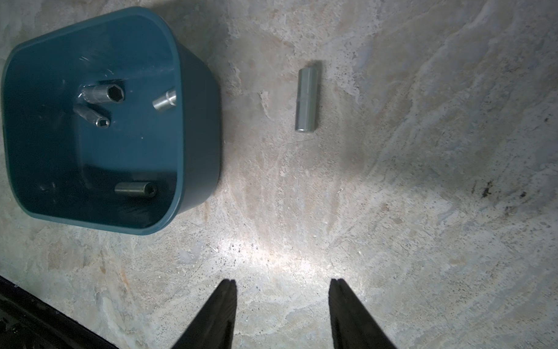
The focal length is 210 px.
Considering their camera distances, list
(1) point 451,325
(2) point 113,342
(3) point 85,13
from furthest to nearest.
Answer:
(2) point 113,342, (3) point 85,13, (1) point 451,325

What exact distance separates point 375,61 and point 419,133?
0.199 feet

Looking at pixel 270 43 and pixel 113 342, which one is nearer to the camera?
pixel 270 43

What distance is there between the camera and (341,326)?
0.242 feet

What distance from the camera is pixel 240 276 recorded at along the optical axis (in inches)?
8.32

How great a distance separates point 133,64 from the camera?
0.726ft

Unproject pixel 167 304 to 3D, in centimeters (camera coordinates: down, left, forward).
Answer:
(14.6, 13.4, 24.8)

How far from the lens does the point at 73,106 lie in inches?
10.12

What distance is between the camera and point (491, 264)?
0.145 m

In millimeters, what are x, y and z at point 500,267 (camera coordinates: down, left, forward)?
(60, -154, 143)

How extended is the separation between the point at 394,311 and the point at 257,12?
26.5 cm

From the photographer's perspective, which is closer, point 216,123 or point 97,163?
point 216,123

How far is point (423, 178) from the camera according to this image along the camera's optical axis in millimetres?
154

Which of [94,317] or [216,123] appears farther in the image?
[94,317]

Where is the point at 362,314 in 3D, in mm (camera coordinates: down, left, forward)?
(44, -28, 70)

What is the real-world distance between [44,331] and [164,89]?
41.3cm

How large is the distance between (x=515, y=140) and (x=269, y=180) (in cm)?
17.8

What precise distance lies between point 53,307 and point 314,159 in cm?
45.9

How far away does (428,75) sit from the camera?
0.149m

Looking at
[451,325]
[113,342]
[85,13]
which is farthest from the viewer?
[113,342]

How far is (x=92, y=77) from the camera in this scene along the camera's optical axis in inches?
9.71

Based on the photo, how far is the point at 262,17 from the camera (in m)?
0.183

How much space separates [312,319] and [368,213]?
106 millimetres
